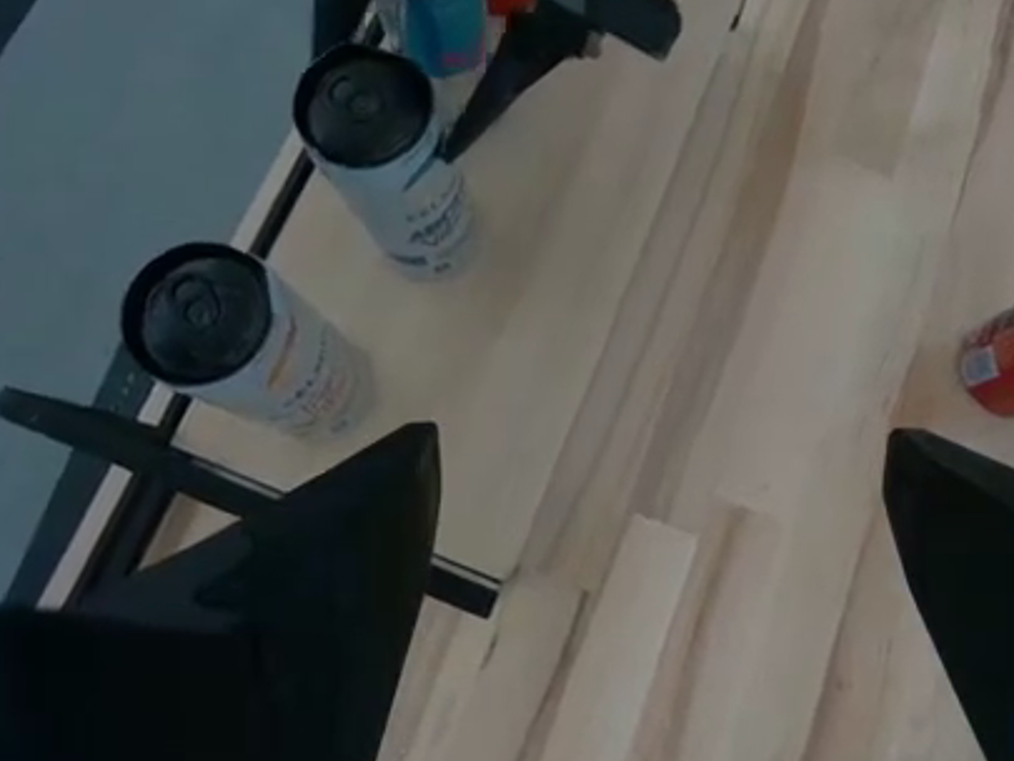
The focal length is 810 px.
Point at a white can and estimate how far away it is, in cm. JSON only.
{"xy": [231, 339], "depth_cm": 29.0}
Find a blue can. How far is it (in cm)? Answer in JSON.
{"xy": [436, 21], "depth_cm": 38.8}
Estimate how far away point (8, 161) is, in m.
1.364
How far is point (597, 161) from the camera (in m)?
0.486
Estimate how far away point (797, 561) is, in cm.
47.8
